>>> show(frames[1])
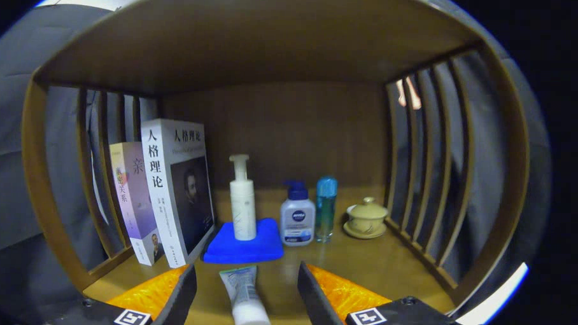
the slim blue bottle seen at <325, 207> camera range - 352 millimeters.
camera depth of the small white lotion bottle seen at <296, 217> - 339 millimeters.
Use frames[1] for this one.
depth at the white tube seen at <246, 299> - 170 millimeters.
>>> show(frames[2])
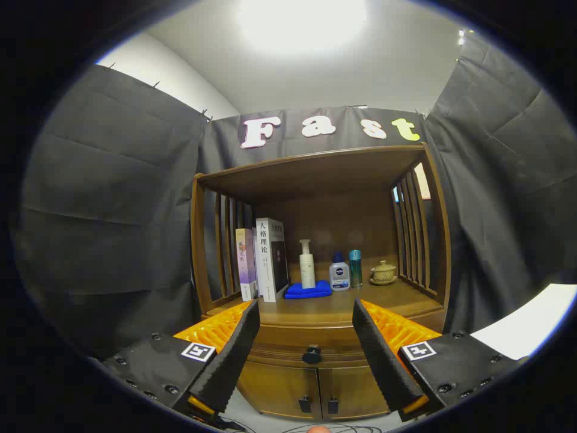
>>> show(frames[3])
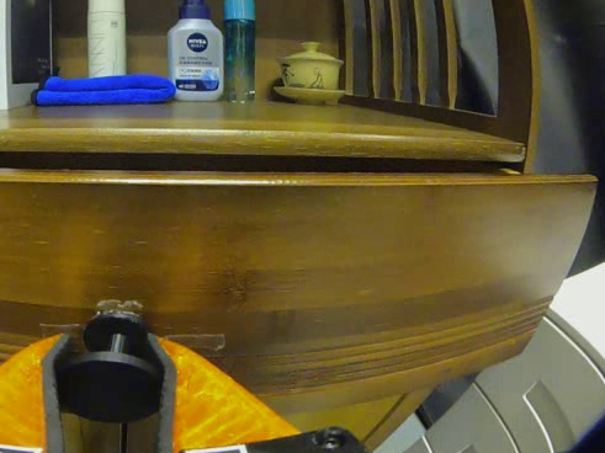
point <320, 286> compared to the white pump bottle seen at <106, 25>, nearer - Point <320, 286>.
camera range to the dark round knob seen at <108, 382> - 107 millimeters.
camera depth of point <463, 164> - 267 millimeters.
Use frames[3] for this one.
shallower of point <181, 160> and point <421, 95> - Point <181, 160>.
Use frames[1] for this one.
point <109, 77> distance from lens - 206 millimeters.
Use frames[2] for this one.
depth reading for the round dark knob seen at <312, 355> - 278 millimeters.
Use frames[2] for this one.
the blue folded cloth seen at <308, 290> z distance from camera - 511 millimeters.
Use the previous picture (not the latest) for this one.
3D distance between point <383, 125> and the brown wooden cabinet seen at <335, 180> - 1195 millimeters.
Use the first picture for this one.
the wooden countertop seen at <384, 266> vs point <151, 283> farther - The wooden countertop seen at <384, 266>.
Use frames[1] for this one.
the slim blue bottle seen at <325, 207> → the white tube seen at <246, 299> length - 223 millimeters.
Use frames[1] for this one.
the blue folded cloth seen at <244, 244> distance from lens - 319 millimeters.
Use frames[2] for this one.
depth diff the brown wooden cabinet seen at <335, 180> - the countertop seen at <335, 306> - 129 millimeters.
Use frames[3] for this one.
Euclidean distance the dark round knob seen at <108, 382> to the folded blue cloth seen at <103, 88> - 315 millimeters.
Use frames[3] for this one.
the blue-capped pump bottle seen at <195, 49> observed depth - 370 millimeters.
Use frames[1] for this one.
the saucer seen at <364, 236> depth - 357 millimeters.
